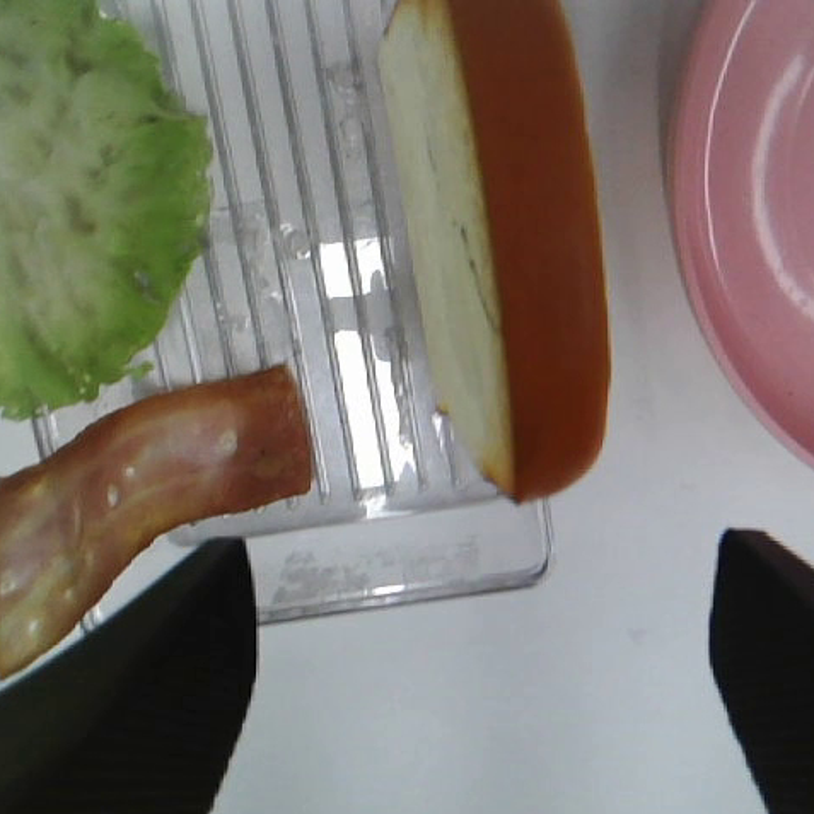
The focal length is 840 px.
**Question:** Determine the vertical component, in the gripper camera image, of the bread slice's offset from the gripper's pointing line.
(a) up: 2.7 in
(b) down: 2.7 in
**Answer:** (a)

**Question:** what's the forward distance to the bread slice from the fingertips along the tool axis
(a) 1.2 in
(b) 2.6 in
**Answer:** (a)

